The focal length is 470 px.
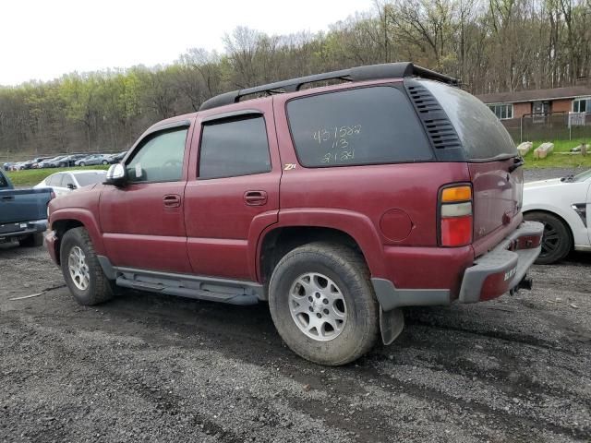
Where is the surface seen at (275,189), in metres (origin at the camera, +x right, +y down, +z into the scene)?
(-0.14, -0.23, 3.45)

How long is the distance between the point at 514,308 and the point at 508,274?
1.64 meters

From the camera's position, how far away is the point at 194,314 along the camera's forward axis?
477 centimetres

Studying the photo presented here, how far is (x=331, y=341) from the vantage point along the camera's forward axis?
3332 mm

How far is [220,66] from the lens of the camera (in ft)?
227

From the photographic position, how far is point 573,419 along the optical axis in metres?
2.62

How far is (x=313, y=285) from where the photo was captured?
3387 millimetres

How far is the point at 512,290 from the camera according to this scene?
11.2 feet

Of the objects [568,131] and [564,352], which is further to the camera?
[568,131]

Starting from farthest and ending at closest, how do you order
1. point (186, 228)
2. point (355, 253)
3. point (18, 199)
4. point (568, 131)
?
point (568, 131) → point (18, 199) → point (186, 228) → point (355, 253)

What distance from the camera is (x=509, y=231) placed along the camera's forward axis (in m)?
3.64

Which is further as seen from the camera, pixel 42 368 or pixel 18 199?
pixel 18 199

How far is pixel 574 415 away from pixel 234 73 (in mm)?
67054

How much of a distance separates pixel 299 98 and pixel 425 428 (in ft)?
7.81

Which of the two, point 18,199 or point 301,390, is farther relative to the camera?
point 18,199

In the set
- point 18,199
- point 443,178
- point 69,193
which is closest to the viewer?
point 443,178

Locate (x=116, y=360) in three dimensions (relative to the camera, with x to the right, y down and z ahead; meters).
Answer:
(-1.40, 1.09, 3.72)

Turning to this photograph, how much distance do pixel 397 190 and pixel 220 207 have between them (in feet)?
4.86

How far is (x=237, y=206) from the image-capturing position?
3660 mm

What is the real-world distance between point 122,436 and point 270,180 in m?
1.90

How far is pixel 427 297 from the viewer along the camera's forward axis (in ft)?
9.72

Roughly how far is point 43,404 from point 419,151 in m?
2.91

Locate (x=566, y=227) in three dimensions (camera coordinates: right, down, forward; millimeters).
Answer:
(3377, 75, 5918)
